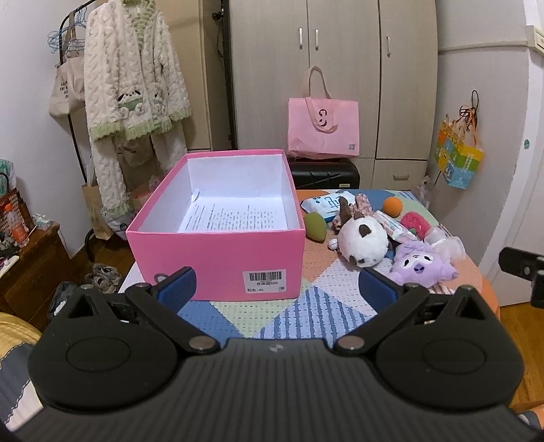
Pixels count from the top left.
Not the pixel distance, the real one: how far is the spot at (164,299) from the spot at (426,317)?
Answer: 0.106 m
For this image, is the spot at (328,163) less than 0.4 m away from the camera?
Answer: no
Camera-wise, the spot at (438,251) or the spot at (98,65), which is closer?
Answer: the spot at (438,251)
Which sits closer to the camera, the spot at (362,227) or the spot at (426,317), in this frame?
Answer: the spot at (426,317)
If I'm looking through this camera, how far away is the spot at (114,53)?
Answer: 0.655 m
